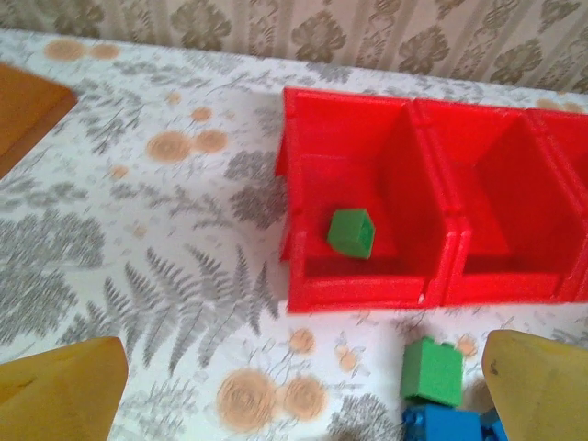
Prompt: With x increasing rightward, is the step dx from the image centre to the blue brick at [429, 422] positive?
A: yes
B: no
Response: A

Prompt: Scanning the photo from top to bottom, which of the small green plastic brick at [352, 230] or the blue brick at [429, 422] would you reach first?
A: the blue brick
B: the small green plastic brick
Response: B

